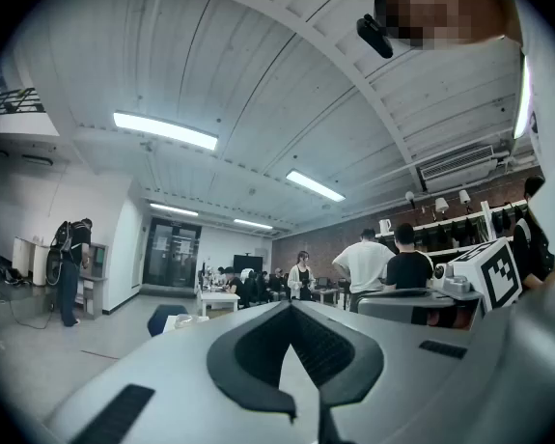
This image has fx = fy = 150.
Q: Who is nearer to the camera, the spot at pixel (316, 186) or the spot at pixel (278, 235)?
A: The spot at pixel (316, 186)
Q: Give an estimate of the distance between the spot at pixel (278, 235) and the spot at pixel (311, 229).
A: 1.55 metres
Q: Let me know the depth of the spot at pixel (353, 106).
A: 1.27 metres
Q: What distance separates the spot at pixel (316, 186) from the spot at pixel (353, 106)?
A: 1.22 metres
Q: how much deeper in the frame is the spot at pixel (413, 204) than the spot at pixel (365, 134)
A: 0.42 metres
Q: Out of the spot at pixel (340, 184) and the spot at pixel (311, 229), which one is the farther away?
A: The spot at pixel (311, 229)
